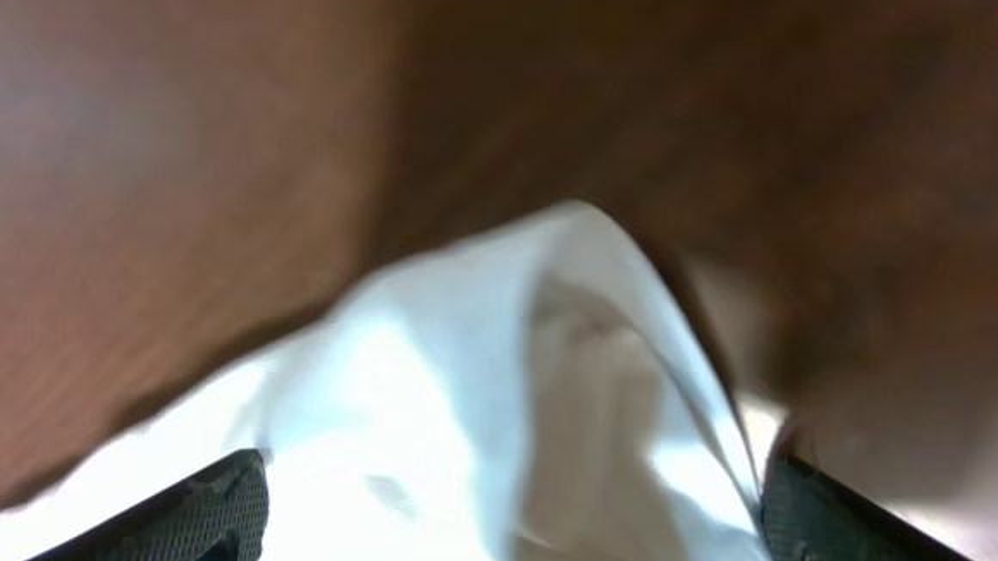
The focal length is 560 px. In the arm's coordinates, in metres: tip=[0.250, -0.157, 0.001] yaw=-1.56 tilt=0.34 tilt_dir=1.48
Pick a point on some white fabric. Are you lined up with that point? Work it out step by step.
White fabric: at (491, 422)
Going straight down, the gripper lands at: (538, 456)
Gap right in the picture ≈ -0.010 m
Gap up in the picture ≈ 0.004 m
Picture right, in the arm's axes = (cos(yaw), sin(yaw)) = (cos(-1.56), sin(-1.56)) = (0.011, -1.000)
Picture up, in the arm's axes = (-sin(yaw), cos(yaw)) = (1.000, 0.011)
Move = gap right × picture right + gap up × picture up = -0.010 × (0.011, -1.000) + 0.004 × (1.000, 0.011) = (0.004, 0.010) m
New position = tip + move = (0.250, -0.157) + (0.004, 0.010) = (0.254, -0.147) m
Length of the move = √(0.004² + 0.010²) = 0.011 m
Lined up (within 0.02 m)? 0.011 < 0.02, so yes
